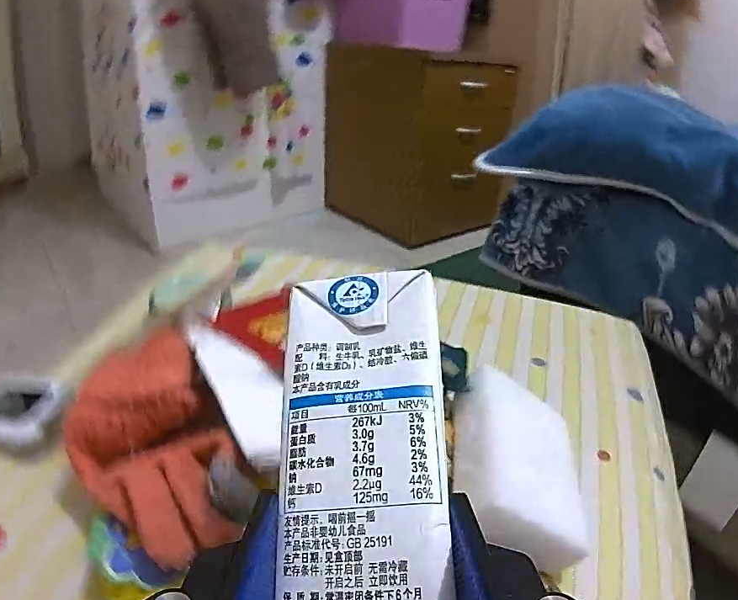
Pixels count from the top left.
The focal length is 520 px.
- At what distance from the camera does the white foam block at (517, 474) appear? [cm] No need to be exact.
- Around 22 centimetres
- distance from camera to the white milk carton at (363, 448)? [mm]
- Around 114 millimetres
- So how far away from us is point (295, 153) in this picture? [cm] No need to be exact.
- Around 166 centimetres
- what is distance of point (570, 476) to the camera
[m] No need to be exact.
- Around 0.24 metres
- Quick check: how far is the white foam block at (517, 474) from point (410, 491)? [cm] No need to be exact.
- Around 13 centimetres
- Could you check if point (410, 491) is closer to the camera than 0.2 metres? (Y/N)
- Y
